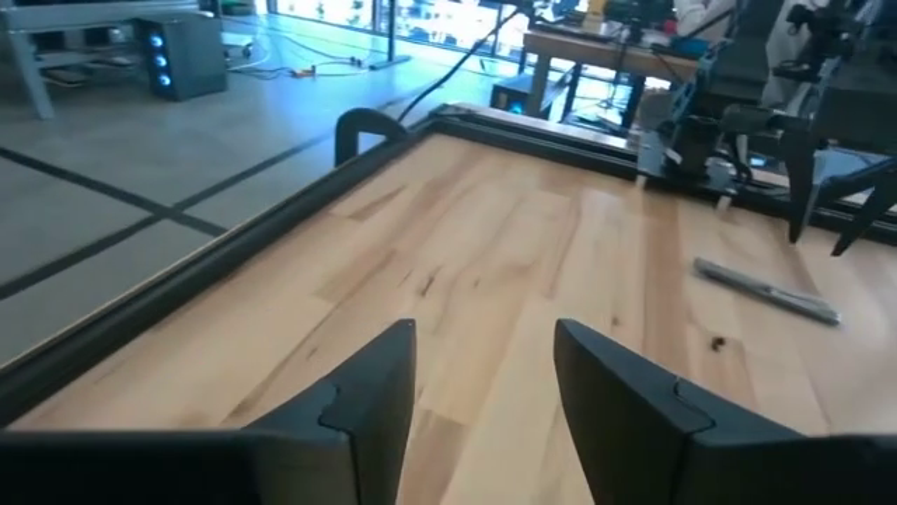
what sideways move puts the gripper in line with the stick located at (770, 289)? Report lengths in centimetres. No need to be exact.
29 right
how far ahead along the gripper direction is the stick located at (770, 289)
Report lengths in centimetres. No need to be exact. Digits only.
30
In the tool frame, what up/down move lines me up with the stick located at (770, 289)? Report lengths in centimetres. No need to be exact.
12 down
